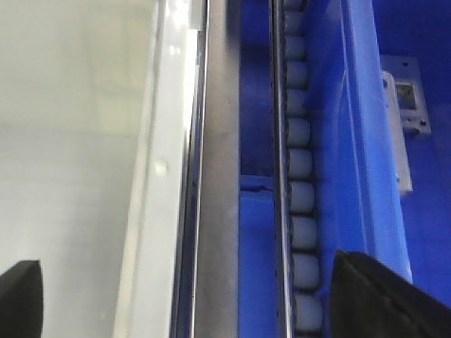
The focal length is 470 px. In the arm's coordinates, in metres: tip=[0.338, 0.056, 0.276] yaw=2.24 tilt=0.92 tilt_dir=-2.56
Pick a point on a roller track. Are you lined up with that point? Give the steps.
Roller track: at (298, 272)
Spot straight below the gripper: (168, 332)
Gap right in the picture ~ 0.134 m
Gap up in the picture ~ 0.098 m
Picture right, in the arm's axes = (cos(yaw), sin(yaw)) = (cos(2.24), sin(2.24)) = (-0.620, 0.784)
Picture up, in the arm's axes = (-sin(yaw), cos(yaw)) = (-0.784, -0.620)
Move = gap right * picture right + gap up * picture up = 0.134 * (-0.620, 0.784) + 0.098 * (-0.784, -0.620) = (-0.160, 0.044) m
Target = tip + move = (0.338, 0.056) + (-0.160, 0.044) = (0.178, 0.100) m
Length of the move = sqrt((-0.160)**2 + 0.044**2) = 0.166 m
Lined up (within 0.02 m)? 0.166 >= 0.02, so no
